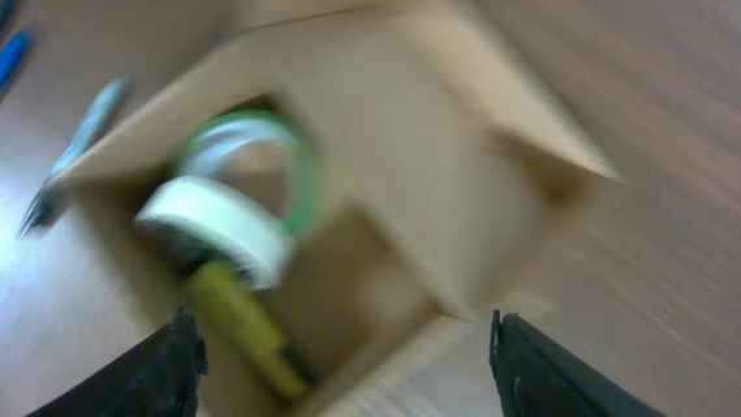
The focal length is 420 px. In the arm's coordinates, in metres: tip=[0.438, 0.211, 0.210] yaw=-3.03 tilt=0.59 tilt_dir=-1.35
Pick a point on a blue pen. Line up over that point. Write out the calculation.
Blue pen: pixel (8, 60)
Going straight down, the gripper lands at: (371, 275)
Error right in the picture ≈ -0.310 m
Error up in the picture ≈ 0.174 m
Picture right, in the arm's axes = (cos(yaw), sin(yaw)) = (cos(-3.03), sin(-3.03)) = (-0.994, -0.111)
Picture up, in the arm's axes = (-sin(yaw), cos(yaw)) = (0.111, -0.994)
Move = error right * picture right + error up * picture up = -0.310 * (-0.994, -0.111) + 0.174 * (0.111, -0.994) = (0.327, -0.139) m
Target = tip + move = (0.438, 0.211) + (0.327, -0.139) = (0.765, 0.072) m
Distance to move = sqrt(0.327^2 + (-0.139)^2) = 0.355 m
Already lined up (within 0.02 m)? 0.355 >= 0.02, so no
